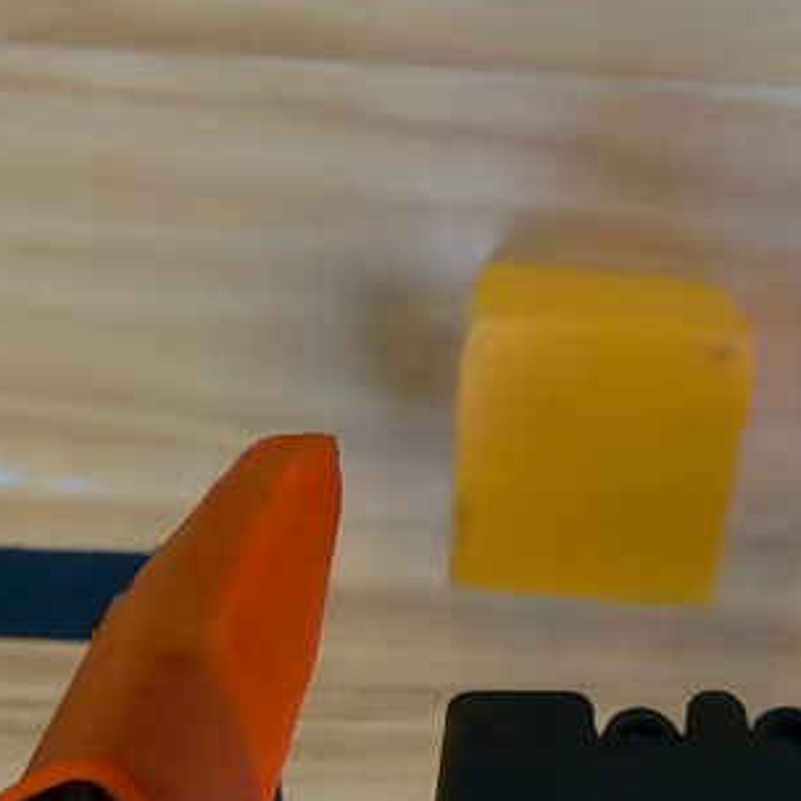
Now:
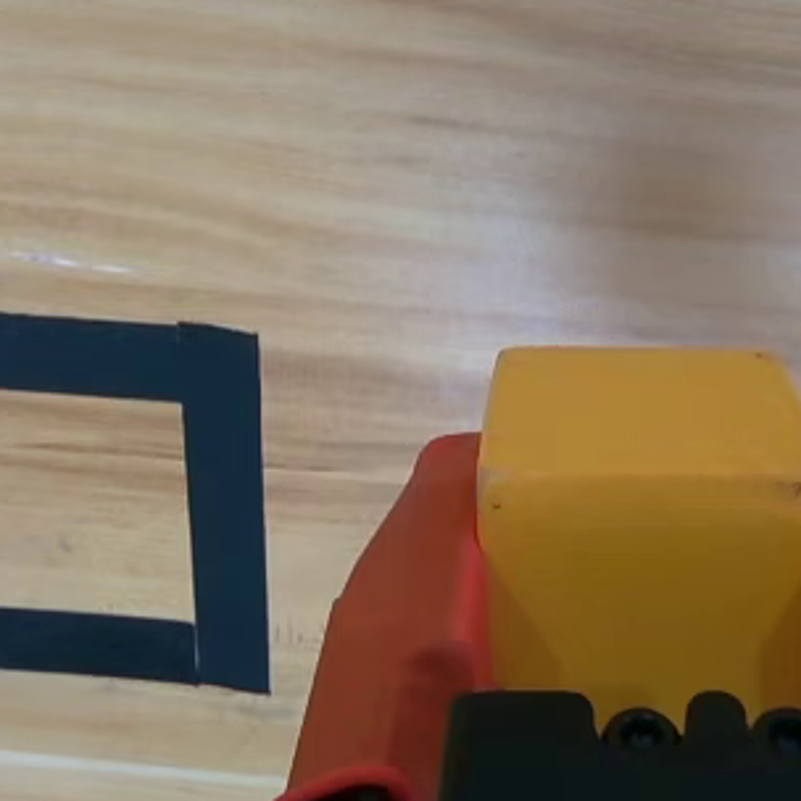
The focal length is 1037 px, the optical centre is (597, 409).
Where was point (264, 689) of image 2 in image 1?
out of view
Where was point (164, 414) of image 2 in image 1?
hidden
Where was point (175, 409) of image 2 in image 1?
hidden
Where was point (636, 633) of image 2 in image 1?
out of view
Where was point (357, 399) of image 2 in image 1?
[397, 635]
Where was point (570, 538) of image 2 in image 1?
out of view
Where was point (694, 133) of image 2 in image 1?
out of view
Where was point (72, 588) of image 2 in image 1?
out of view
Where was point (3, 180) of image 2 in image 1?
out of view
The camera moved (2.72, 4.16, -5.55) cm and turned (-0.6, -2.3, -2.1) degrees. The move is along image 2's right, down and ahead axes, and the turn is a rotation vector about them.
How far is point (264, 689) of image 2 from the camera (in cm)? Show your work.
Match in image 1: out of view, so can't triangulate
Depth: about 28.1 cm
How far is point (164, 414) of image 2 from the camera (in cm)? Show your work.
Match in image 1: hidden, so can't triangulate
Depth: about 25.6 cm
